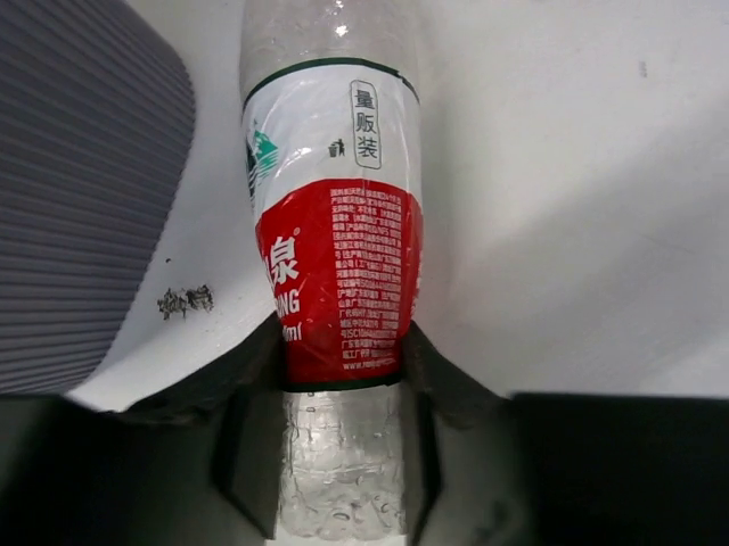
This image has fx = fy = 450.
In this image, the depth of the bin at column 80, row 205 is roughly 6 inches.
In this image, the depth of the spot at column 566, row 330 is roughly 6 inches.
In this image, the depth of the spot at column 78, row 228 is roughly 7 inches.
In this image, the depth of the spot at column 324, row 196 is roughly 5 inches.
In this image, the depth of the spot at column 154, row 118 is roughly 7 inches.
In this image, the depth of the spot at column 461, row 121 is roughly 7 inches.
